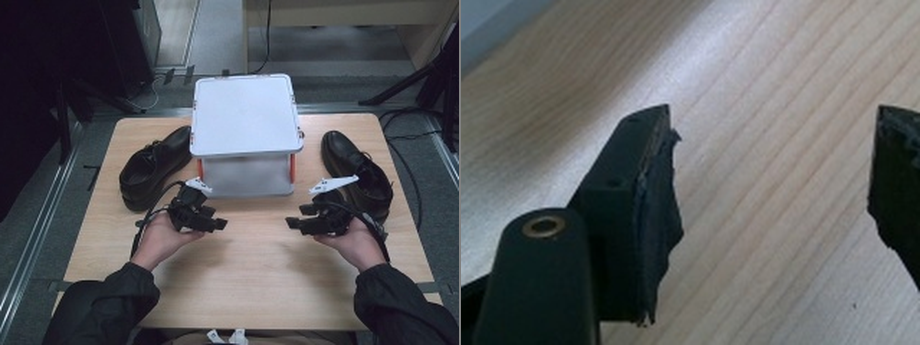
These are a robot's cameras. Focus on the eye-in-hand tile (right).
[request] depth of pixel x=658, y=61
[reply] 152 mm.
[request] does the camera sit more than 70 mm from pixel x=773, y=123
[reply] Yes.
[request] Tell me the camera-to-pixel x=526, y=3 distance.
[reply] 143 mm.
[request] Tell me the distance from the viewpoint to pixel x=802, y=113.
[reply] 155 mm.
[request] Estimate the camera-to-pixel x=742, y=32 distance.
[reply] 158 mm.
